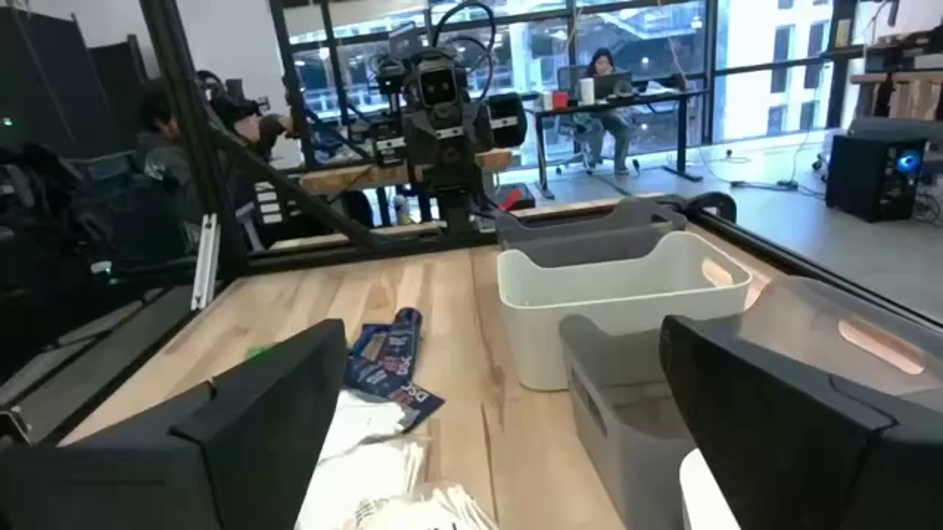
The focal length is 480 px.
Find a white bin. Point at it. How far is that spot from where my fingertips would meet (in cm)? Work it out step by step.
Where the fingertips would meet: pixel (515, 345), depth ≈ 10.9 cm
White bin: pixel (663, 274), depth ≈ 48.8 cm
Forward = object depth - fingertip depth = 48.8 - 10.9 = 37.9 cm
Right of the fingertips ≈ 18.8 cm
Down from the fingertips ≈ -0.7 cm
Straight-line distance = sqrt(forward^2 + right^2 + down^2) = sqrt(37.9^2 + 18.8^2 + (-0.7)^2) = 42.3 cm
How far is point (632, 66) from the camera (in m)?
4.273
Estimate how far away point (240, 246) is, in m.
0.755
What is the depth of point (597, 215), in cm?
80.1
